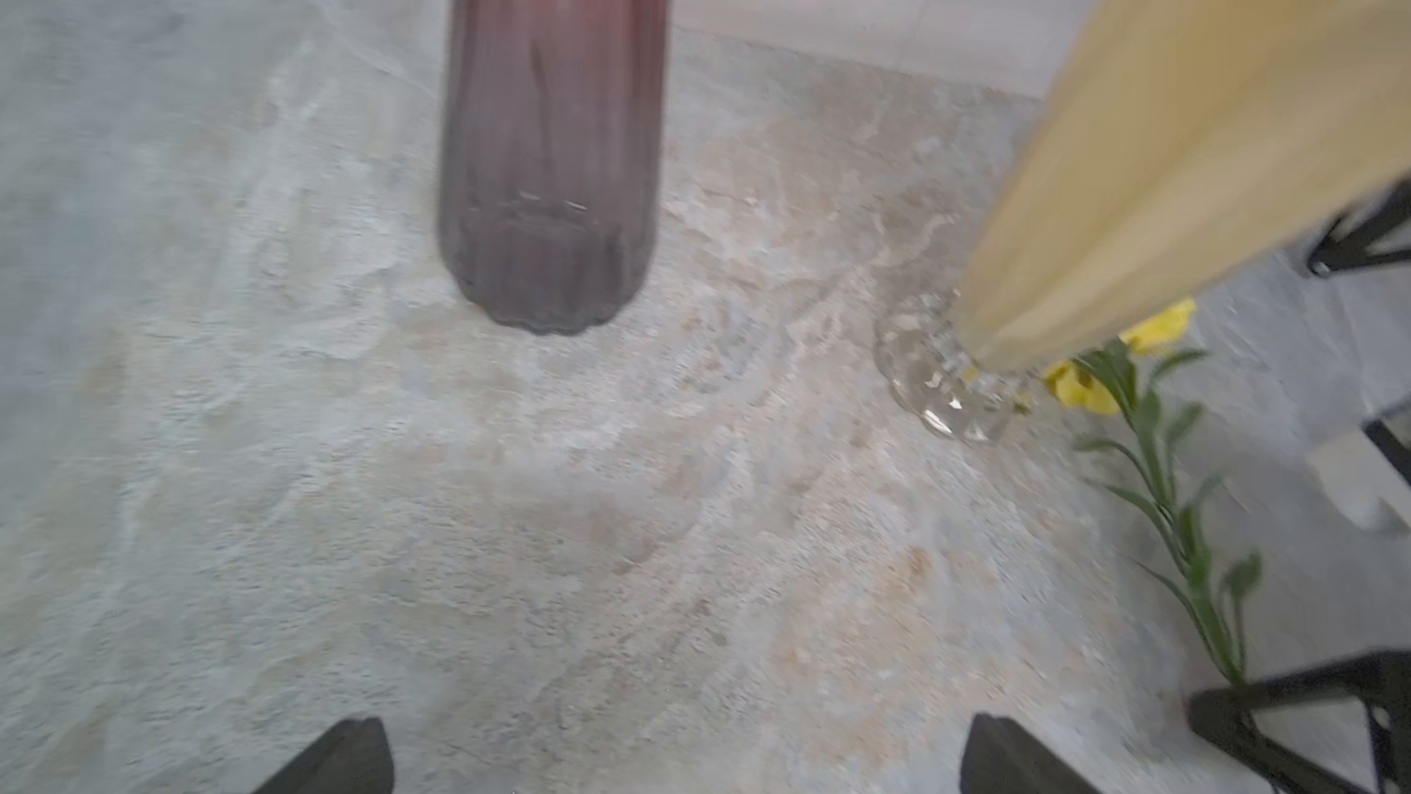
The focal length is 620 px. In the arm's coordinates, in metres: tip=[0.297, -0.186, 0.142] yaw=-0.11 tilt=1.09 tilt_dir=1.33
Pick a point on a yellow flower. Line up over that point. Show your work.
Yellow flower: at (1071, 383)
Spot straight below the gripper: (587, 792)
Error right in the image ≈ 0.251 m
Error up in the image ≈ 0.180 m
Image right, in the arm's axes = (cos(yaw), sin(yaw)) = (cos(-0.11), sin(-0.11)) = (0.994, -0.110)
Image up, in the arm's axes = (-sin(yaw), cos(yaw)) = (0.110, 0.994)
Move = error right * image right + error up * image up = 0.251 * (0.994, -0.110) + 0.180 * (0.110, 0.994) = (0.269, 0.151) m
Goal = tip + move = (0.297, -0.186) + (0.269, 0.151) = (0.566, -0.035) m
Length of the move = sqrt(0.269^2 + 0.151^2) = 0.308 m
Lined up to begin with (within 0.02 m)? 0.308 >= 0.02, so no
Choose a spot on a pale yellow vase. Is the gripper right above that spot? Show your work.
Pale yellow vase: at (1343, 16)
Spot straight below the gripper: (587, 792)
Error right in the image ≈ 0.143 m
Error up in the image ≈ 0.134 m
Image right, in the arm's axes = (cos(yaw), sin(yaw)) = (cos(-0.11), sin(-0.11)) = (0.994, -0.110)
Image up, in the arm's axes = (-sin(yaw), cos(yaw)) = (0.110, 0.994)
Move = error right * image right + error up * image up = 0.143 * (0.994, -0.110) + 0.134 * (0.110, 0.994) = (0.157, 0.117) m
Goal = tip + move = (0.297, -0.186) + (0.157, 0.117) = (0.454, -0.069) m
Length of the move = sqrt(0.157^2 + 0.117^2) = 0.196 m
Lined up (within 0.02 m)? 0.196 >= 0.02, so no
